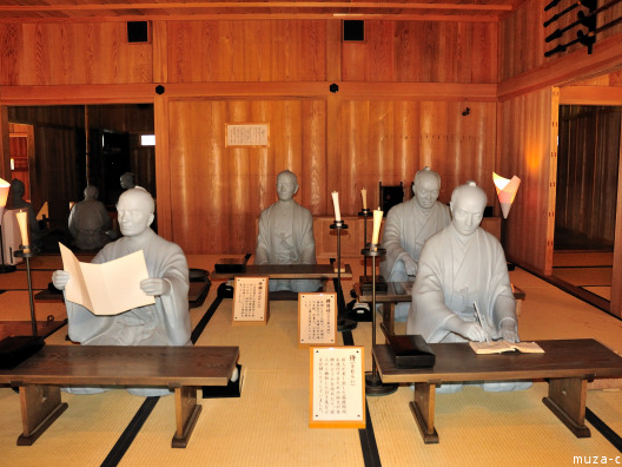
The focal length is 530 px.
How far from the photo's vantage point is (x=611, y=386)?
3506 millimetres

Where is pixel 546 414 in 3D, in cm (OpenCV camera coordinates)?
(143, 110, 321)

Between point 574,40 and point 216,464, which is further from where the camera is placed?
point 574,40

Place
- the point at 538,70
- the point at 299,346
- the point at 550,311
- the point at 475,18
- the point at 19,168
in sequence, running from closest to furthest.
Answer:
the point at 299,346
the point at 550,311
the point at 538,70
the point at 475,18
the point at 19,168

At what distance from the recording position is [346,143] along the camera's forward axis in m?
9.11

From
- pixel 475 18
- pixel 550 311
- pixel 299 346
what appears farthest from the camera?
pixel 475 18

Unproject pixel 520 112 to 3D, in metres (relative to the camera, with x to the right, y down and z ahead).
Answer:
(3.20, -1.85, 8.06)

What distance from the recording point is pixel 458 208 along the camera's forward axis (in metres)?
3.41

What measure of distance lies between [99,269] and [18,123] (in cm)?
1044

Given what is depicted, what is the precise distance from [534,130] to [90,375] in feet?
22.3

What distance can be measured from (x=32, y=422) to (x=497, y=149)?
8.14 meters

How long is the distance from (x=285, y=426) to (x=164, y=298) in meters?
1.16

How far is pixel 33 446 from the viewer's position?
294 centimetres

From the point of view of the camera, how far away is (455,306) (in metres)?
3.59

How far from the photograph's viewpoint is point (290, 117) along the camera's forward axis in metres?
9.03

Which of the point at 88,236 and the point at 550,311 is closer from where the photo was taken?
the point at 550,311

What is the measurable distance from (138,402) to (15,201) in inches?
244

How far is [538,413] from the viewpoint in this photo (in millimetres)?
3227

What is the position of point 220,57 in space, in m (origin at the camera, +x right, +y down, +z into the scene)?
(-1.50, -2.93, 8.88)

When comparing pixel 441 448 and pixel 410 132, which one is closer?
pixel 441 448

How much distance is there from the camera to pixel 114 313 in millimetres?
3237

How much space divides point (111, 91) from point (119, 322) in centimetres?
637

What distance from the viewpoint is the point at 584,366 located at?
279 cm
